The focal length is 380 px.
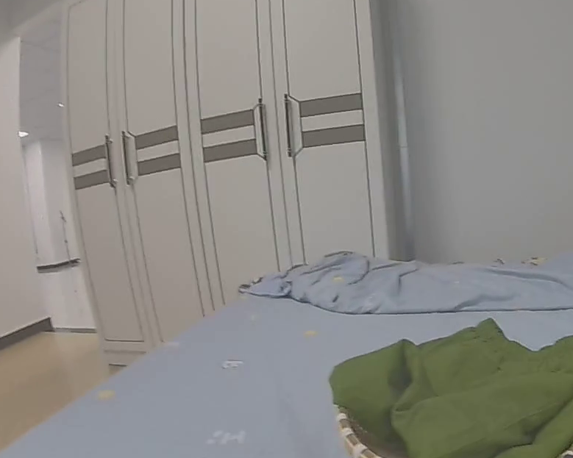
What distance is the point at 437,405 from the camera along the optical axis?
0.283 m

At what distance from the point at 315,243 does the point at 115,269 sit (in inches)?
41.39

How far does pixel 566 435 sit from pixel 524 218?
1705 mm

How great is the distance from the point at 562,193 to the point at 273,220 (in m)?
1.395

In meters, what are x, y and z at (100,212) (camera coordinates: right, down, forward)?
(-0.929, -0.099, 1.878)

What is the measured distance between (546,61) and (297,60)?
47.83 inches

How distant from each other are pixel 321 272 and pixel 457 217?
0.999m

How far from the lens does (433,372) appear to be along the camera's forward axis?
1.352 feet

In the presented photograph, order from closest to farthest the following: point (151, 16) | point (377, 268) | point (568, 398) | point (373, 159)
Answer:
point (568, 398)
point (377, 268)
point (373, 159)
point (151, 16)

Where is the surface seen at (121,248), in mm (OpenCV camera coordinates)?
(-810, 78, 1856)

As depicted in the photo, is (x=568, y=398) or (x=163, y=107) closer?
(x=568, y=398)

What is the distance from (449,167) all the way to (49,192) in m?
2.967

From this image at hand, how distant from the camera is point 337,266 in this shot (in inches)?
45.35

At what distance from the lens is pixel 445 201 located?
70.23 inches

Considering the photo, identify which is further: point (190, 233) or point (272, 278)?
point (190, 233)

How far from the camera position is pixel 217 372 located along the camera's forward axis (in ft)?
2.246

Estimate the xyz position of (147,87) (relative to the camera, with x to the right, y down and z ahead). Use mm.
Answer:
(-640, -641, 1705)

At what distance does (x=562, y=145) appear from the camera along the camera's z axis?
1.537 metres

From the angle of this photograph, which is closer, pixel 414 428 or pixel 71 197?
pixel 414 428

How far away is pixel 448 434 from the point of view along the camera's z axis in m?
0.254

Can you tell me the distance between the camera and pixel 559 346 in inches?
12.82

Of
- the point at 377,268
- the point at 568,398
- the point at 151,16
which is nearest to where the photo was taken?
the point at 568,398

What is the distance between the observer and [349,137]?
4.666 ft
